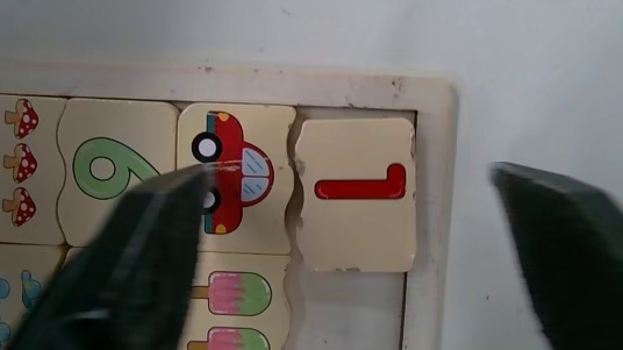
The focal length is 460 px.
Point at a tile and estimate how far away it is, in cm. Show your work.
Pixel: (356, 163)
Edges: (354, 120), (356, 269)
Span in the image = sqrt((356 - 354)^2 + (269 - 120)^2) = 149 px
True span ≈ 3.6 cm
Depth = focal length * true span / span in the image = 460 * 3.6 / 149 = 11.1 cm
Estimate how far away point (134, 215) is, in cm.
7.2
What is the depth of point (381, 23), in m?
0.112
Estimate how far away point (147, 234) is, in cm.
6.9
